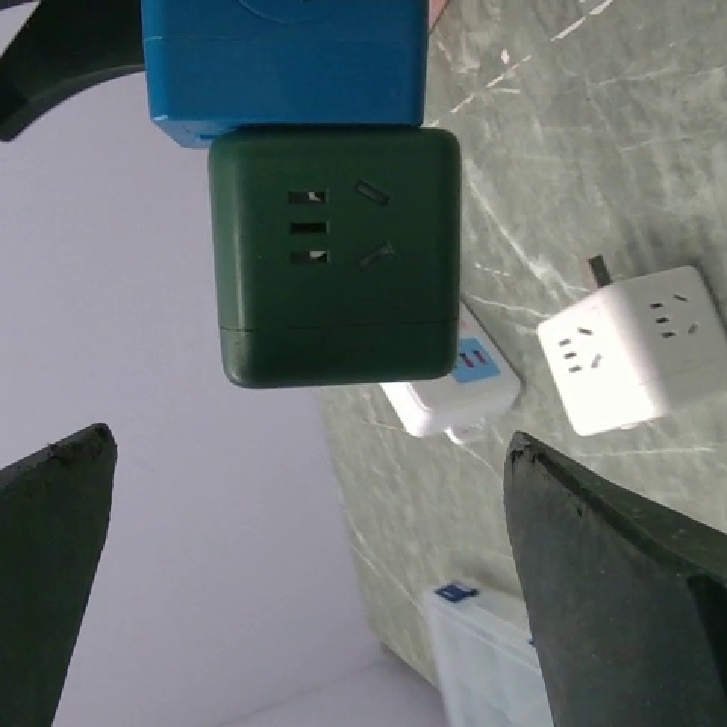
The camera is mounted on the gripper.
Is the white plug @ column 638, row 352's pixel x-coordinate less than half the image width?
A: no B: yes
A
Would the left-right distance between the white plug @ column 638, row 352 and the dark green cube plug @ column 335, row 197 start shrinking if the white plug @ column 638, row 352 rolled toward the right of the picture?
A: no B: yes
A
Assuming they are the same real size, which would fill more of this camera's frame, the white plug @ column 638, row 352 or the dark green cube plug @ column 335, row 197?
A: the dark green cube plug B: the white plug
A
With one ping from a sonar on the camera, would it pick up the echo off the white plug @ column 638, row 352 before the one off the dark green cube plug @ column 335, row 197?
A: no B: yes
A
